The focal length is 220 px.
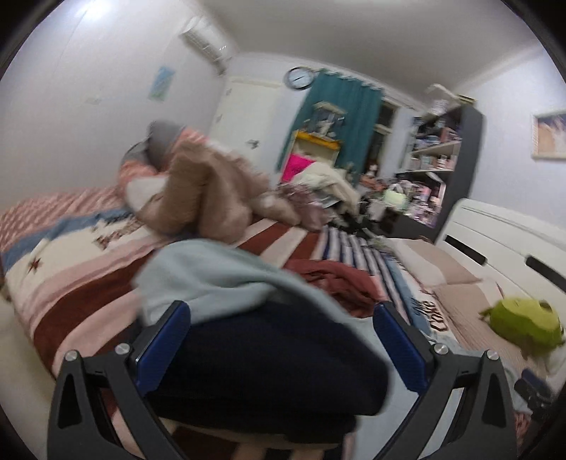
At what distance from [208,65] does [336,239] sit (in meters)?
2.993

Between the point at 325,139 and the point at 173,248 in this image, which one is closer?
the point at 173,248

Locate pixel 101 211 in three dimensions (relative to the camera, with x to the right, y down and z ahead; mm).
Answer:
(-580, -88, 511)

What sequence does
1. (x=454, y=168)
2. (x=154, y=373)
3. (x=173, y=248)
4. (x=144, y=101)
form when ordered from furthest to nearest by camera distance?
(x=144, y=101) > (x=454, y=168) > (x=173, y=248) > (x=154, y=373)

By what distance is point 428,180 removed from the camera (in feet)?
6.333

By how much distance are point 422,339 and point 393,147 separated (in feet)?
11.107

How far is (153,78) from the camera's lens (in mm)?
1533

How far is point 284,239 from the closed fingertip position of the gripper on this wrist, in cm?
78.3

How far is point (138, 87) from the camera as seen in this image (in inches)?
56.14

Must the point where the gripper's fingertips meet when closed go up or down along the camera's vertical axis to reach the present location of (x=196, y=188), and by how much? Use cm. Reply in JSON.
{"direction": "up", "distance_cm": 16.0}

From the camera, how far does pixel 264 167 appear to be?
312.0 centimetres

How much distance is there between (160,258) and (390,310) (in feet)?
0.555

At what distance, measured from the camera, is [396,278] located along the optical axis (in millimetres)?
919

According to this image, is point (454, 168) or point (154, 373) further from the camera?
point (454, 168)

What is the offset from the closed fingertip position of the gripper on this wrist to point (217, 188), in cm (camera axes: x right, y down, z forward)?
(-16.1, -16.2, 38.1)

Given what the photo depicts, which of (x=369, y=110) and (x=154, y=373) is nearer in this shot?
(x=154, y=373)

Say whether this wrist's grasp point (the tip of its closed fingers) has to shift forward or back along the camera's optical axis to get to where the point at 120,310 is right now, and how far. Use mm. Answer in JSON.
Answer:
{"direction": "forward", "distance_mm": 140}

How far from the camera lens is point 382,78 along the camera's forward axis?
2247mm

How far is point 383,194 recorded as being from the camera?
2.047 meters

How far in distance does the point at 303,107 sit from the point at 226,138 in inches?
51.02

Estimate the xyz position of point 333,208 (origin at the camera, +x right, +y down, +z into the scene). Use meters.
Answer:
(0.490, -0.292, 2.019)

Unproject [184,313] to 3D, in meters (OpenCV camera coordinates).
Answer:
(-0.052, 0.039, 0.103)

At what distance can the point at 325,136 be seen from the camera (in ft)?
8.685

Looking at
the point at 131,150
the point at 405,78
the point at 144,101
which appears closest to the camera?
the point at 131,150

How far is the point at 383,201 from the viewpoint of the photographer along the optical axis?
2020mm

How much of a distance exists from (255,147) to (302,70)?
4.862ft

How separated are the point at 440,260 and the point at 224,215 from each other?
1203 millimetres
